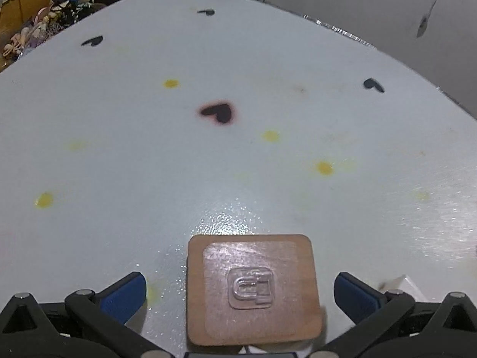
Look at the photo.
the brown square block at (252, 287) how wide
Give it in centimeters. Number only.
7.4
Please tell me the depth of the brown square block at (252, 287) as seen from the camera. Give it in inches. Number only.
6.0
